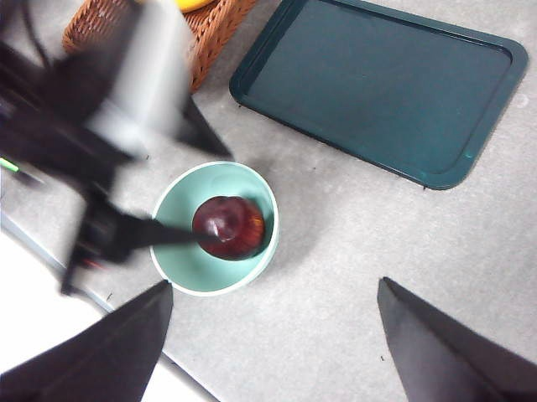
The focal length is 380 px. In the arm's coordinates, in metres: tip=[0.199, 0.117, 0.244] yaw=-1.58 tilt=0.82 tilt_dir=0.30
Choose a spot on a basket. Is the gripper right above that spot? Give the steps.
Basket: pixel (222, 20)
Going straight down, the gripper lands at: (356, 334)
Gap right in the image ≈ -0.106 m
Gap up in the image ≈ 0.305 m
Image right, in the arm's axes = (cos(yaw), sin(yaw)) = (cos(-1.58), sin(-1.58)) = (-0.009, -1.000)
Image up, in the arm's axes = (-sin(yaw), cos(yaw)) = (1.000, -0.009)
Move = gap right × image right + gap up × image up = -0.106 × (-0.009, -1.000) + 0.305 × (1.000, -0.009) = (0.306, 0.103) m
Target = tip + move = (0.199, 0.117) + (0.306, 0.103) = (0.505, 0.220) m
Length of the move = √(0.306² + 0.103²) = 0.323 m
Lined up (within 0.02 m)? 0.323 ≥ 0.02, so no
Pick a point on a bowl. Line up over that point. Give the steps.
Bowl: pixel (180, 280)
Going straight down, the gripper lands at: (356, 334)
Gap right in the image ≈ -0.147 m
Gap up in the image ≈ 0.044 m
Image right, in the arm's axes = (cos(yaw), sin(yaw)) = (cos(-1.58), sin(-1.58)) = (-0.009, -1.000)
Image up, in the arm's axes = (-sin(yaw), cos(yaw)) = (1.000, -0.009)
Move = gap right × image right + gap up × image up = -0.147 × (-0.009, -1.000) + 0.044 × (1.000, -0.009) = (0.045, 0.147) m
Target = tip + move = (0.199, 0.117) + (0.045, 0.147) = (0.244, 0.264) m
Length of the move = √(0.045² + 0.147²) = 0.154 m
Already lined up (within 0.02 m)? 0.154 ≥ 0.02, so no
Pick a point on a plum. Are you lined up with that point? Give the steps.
Plum: pixel (228, 227)
Going straight down, the gripper lands at: (356, 334)
Gap right in the image ≈ -0.092 m
Gap up in the image ≈ 0.081 m
Image right, in the arm's axes = (cos(yaw), sin(yaw)) = (cos(-1.58), sin(-1.58)) = (-0.009, -1.000)
Image up, in the arm's axes = (-sin(yaw), cos(yaw)) = (1.000, -0.009)
Move = gap right × image right + gap up × image up = -0.092 × (-0.009, -1.000) + 0.081 × (1.000, -0.009) = (0.082, 0.091) m
Target = tip + move = (0.199, 0.117) + (0.082, 0.091) = (0.281, 0.208) m
Length of the move = √(0.082² + 0.091²) = 0.122 m
Lined up (within 0.02 m)? 0.122 ≥ 0.02, so no
